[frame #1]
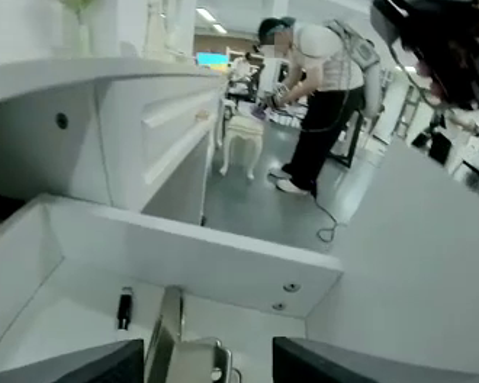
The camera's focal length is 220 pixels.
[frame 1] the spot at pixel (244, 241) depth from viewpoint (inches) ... 6.9
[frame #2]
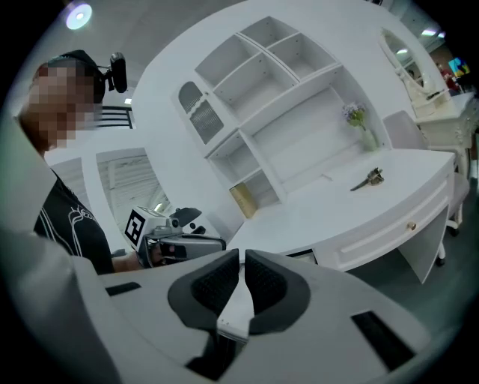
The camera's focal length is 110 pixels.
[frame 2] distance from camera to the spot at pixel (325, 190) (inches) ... 18.7
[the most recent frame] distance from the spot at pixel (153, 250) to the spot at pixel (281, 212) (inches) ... 21.7
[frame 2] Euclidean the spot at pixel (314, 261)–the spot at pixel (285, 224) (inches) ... 7.1
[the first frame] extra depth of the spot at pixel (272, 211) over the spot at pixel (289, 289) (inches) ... 53.9
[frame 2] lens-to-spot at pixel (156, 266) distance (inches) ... 6.1
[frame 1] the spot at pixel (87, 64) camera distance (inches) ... 4.6
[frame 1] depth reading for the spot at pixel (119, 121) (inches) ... 6.9
